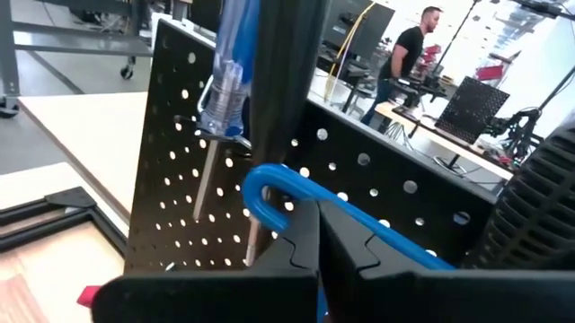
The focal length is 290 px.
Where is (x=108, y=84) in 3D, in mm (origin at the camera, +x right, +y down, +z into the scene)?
(-1632, -695, 2547)

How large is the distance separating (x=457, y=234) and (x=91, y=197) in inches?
24.42

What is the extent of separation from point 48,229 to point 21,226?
0.039 metres

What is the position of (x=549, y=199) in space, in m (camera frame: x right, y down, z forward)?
(0.094, 0.013, 0.105)

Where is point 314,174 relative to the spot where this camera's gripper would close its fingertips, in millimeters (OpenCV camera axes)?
(2, -12, 51)

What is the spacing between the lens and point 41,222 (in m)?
0.477

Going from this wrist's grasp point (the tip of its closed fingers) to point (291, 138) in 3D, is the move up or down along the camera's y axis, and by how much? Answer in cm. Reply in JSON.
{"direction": "up", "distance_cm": 3.1}

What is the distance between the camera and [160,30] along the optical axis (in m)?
0.194

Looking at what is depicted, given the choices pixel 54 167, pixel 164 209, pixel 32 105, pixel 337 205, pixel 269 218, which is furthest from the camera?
pixel 32 105

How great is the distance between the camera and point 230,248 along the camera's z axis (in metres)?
0.216

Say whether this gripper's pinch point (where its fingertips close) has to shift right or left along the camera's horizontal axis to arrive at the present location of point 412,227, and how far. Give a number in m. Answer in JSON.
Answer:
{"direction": "right", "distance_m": 0.048}

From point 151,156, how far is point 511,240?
24.0cm

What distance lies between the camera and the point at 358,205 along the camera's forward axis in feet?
0.498

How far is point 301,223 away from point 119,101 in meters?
1.066

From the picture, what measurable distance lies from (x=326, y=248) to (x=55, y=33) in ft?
10.092

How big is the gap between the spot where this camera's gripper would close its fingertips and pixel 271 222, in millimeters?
21

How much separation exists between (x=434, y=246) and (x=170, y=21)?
206 millimetres

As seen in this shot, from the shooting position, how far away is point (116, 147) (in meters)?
0.748

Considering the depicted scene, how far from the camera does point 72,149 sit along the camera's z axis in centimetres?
68.8

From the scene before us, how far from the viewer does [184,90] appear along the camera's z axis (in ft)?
0.647

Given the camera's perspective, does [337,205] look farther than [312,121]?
No

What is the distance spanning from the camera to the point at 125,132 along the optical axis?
2.690ft

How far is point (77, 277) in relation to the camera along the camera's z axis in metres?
0.444

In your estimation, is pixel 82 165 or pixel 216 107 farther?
pixel 82 165

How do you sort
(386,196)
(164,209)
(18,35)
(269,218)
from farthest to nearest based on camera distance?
(18,35)
(164,209)
(386,196)
(269,218)

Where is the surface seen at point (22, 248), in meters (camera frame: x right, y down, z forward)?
(-0.423, 0.135, 0.449)

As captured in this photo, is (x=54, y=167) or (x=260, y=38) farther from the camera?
(x=54, y=167)
